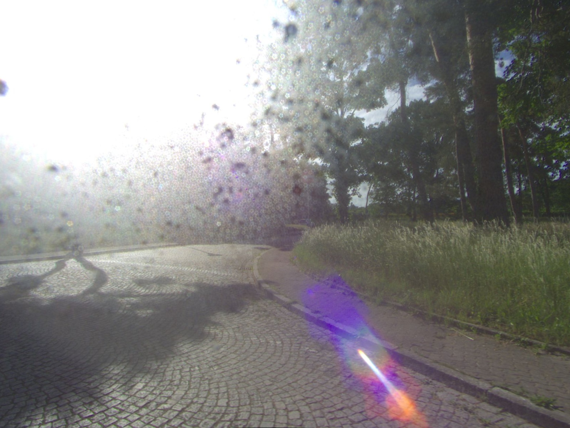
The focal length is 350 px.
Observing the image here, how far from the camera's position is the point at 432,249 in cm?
675

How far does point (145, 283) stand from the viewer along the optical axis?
27.2ft

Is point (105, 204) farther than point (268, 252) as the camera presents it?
Yes

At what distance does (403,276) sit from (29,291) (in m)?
7.56

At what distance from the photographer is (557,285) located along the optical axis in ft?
16.5

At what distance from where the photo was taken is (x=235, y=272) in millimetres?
10430

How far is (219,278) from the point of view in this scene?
935 centimetres

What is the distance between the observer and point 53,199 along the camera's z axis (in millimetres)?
48336

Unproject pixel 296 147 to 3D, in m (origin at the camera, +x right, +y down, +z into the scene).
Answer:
(0.54, -2.97, 16.52)

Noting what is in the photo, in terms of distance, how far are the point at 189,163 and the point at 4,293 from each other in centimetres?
3725

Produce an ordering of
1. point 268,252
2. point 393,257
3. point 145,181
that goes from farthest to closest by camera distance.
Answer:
point 145,181 > point 268,252 > point 393,257

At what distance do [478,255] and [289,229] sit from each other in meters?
30.8

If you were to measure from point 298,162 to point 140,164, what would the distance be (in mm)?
25472

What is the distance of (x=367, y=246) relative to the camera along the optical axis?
8.45 m

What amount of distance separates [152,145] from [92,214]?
13.4 metres

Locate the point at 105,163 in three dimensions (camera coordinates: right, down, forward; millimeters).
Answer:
(-22529, -6114, 42923)

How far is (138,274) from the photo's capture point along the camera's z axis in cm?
968

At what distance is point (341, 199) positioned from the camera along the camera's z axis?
1930 cm

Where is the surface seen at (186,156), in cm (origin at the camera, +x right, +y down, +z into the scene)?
(-1207, -674, 4254)

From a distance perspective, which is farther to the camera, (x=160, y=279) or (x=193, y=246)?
(x=193, y=246)

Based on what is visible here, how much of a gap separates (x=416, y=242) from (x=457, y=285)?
2.62 meters

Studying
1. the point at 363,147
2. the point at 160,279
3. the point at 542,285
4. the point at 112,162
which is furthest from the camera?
the point at 112,162

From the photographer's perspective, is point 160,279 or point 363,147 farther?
point 363,147
